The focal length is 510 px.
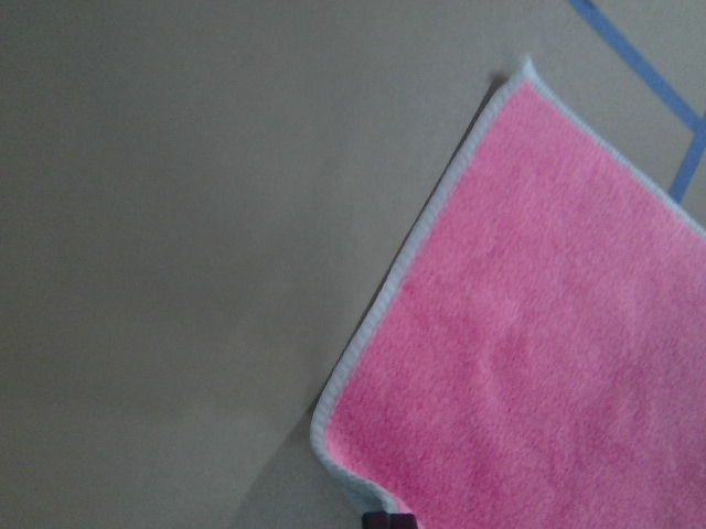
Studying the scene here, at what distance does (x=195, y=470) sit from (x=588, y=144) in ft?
0.74

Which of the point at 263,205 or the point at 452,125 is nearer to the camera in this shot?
the point at 263,205

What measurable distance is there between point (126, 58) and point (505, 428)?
213mm

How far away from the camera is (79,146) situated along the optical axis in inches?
7.00

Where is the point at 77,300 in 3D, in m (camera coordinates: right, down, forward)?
(-0.095, 0.012, 0.177)

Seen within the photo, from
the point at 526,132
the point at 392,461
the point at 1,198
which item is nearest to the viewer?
the point at 1,198

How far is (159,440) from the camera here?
18.5 centimetres

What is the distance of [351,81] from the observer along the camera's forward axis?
210 mm

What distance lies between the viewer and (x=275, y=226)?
19.9cm

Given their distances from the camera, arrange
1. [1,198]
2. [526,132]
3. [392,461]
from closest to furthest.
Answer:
[1,198]
[392,461]
[526,132]

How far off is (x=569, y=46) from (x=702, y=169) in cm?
10.3

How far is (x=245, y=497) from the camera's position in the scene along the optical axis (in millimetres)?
194

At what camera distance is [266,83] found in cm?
19.9

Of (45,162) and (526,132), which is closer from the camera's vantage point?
(45,162)

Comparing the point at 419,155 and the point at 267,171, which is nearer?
the point at 267,171

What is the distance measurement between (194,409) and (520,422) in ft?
0.46

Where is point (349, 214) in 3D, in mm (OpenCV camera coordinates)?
(-2, -21, 209)

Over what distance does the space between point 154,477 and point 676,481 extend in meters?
0.25

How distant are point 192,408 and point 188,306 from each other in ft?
0.12

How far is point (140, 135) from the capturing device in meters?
0.18

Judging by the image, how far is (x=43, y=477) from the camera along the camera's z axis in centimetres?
17.3

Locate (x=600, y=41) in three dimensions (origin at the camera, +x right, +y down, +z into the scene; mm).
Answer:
(122, -111, 252)

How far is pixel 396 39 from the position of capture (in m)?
0.22
